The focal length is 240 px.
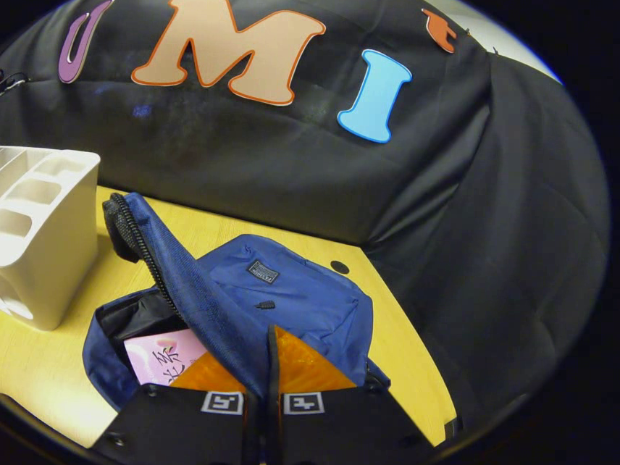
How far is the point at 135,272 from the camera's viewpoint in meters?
0.296

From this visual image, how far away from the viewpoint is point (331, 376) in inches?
3.29

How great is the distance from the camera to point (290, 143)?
526mm

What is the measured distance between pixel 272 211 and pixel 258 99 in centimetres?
33.6

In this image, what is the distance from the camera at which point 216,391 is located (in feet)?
0.214

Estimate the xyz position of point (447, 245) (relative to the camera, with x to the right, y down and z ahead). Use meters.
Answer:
(0.551, 0.056, 0.814)

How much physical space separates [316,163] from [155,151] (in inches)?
15.98

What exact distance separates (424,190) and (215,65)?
0.728 metres

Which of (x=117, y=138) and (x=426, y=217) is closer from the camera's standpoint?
(x=117, y=138)

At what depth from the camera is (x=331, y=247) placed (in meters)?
0.711

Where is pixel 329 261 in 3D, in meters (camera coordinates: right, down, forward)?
(0.054, 0.090, 0.629)

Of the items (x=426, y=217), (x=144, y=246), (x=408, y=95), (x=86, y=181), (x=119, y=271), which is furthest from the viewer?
(x=426, y=217)

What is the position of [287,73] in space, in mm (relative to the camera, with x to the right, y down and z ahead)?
(-28, -401, 407)

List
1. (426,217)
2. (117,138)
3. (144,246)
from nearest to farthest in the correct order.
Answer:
(144,246) < (117,138) < (426,217)

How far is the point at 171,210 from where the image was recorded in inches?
20.26

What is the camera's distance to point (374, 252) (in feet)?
2.760

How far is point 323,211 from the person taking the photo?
2.209ft

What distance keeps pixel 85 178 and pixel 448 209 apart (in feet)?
3.393

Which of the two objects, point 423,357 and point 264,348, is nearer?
point 264,348

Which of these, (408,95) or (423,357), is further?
(408,95)

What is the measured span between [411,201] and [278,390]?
771mm

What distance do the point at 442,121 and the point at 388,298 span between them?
63.4 centimetres

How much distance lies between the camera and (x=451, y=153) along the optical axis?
667 millimetres
